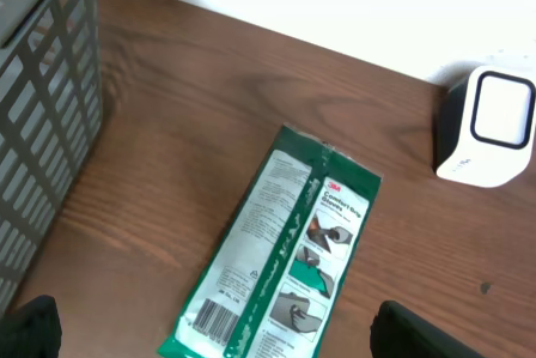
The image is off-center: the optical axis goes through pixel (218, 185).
- To reach the barcode, what x, y, z offset in inches should be added to the fingertip position? Axes are the camera's: x right, y down, z forward.
= -0.1, 3.8, 10.7
- Tell me the x, y, z offset in inches from the gripper's fingertips to the packet, along camera axes x right, y down, z forward.
= 0.9, 4.5, 10.5
